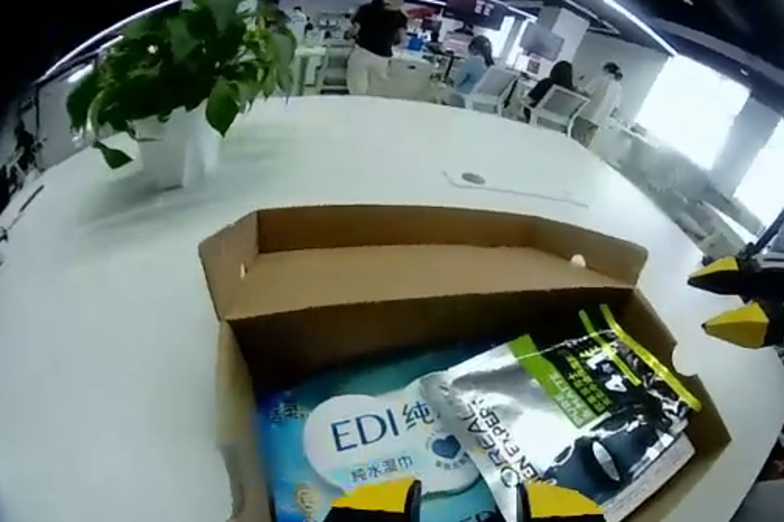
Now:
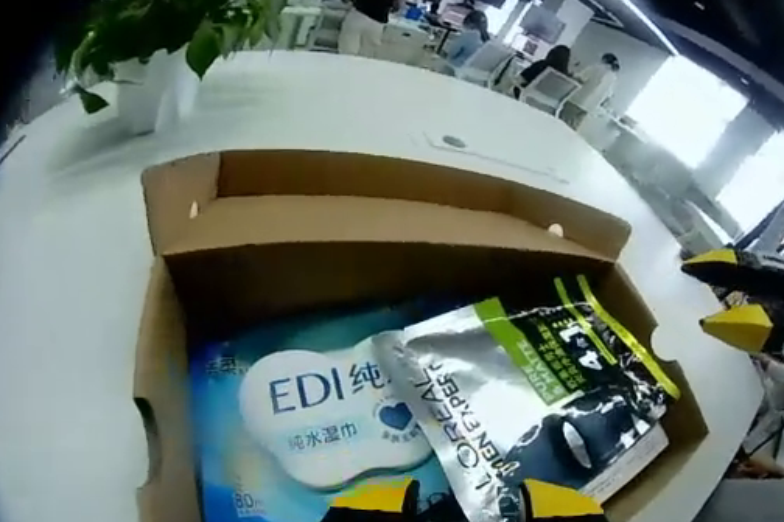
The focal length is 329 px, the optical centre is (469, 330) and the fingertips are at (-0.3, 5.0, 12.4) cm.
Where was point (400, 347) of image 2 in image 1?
[446, 386]
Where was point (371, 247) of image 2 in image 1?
[413, 302]
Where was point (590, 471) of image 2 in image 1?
[618, 483]
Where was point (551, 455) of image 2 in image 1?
[583, 472]
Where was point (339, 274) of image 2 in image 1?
[385, 324]
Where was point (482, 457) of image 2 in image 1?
[523, 477]
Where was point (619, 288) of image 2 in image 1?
[640, 312]
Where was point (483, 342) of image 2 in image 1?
[517, 377]
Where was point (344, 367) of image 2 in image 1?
[397, 407]
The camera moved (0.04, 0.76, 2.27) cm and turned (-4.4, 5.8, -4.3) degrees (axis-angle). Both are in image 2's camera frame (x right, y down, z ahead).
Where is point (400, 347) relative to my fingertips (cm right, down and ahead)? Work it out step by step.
In image 1: (446, 386)
Lens distortion: small
With the camera's turn undone = (446, 386) rotated by (4.4, -5.8, 4.3) degrees = (409, 358)
Parallax in y = 358 - 347 = 11 px
Pixels from centre = 358 - 330 = 28 px
Depth = (focal length * move down - pixels from centre * move ahead) / parallax = (329 * 0.76 - 28 * 2.27) / 11 = (250.04 - 63.56) / 11 = 186.48 / 11 = 17.0 cm
Right of the camera = (x - centre x) * depth / focal length = (400 - 469) * 17.0 / 329 = -3.6 cm
Down from the camera = (y - centre y) * depth / focal length = (347 - 330) * 17.0 / 329 = 0.9 cm
From the fingertips = (right, down, depth) - fingertips = (-3.6, 0.9, 17.0) - (-0.3, 5.0, 12.4) = (-3.3, -4.1, 4.6) cm
Between the fingers? no
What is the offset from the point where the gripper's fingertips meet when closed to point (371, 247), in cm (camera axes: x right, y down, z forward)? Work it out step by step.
In image 1: (413, 302)
Lens distortion: too large to triangulate
Depth by eye: about 14.2 cm
Right of the camera: about -4.5 cm
Down from the camera: about -3.8 cm
From the fingertips = (right, down, depth) - fingertips = (-4.5, -3.8, 14.2) - (-0.3, 5.0, 12.4) = (-4.2, -8.8, 1.8) cm
Between the fingers? no
